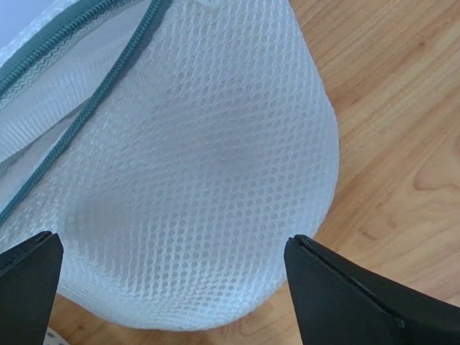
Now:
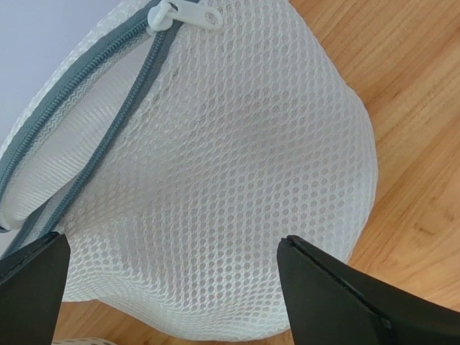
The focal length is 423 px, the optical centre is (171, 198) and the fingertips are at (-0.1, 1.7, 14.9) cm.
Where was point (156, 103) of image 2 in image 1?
[144, 73]
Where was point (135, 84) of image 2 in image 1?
[127, 48]
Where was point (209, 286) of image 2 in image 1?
[164, 273]
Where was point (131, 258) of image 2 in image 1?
[87, 238]
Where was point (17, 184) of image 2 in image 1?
out of view
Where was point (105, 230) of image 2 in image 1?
[65, 207]
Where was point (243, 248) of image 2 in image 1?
[203, 236]
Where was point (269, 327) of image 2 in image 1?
[217, 318]
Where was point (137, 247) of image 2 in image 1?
[94, 226]
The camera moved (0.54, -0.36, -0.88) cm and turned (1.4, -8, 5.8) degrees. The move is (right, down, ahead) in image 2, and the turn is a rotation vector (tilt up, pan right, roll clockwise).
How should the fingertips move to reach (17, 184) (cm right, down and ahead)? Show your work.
Same point in image 1: out of view, so can't triangulate
Depth ≈ 14.5 cm
Right of the camera = (x - centre x) · depth / focal length = (17 - 171) · 14.5 / 423 = -5.3 cm
Down from the camera = (y - centre y) · depth / focal length = (184 - 198) · 14.5 / 423 = -0.5 cm
From the fingertips = (right, down, depth) - fingertips = (-5.3, -0.5, 14.5) - (-0.1, 1.7, 14.9) = (-5.2, -2.2, -0.4) cm
If I closed now, would that point be between the fingertips? no
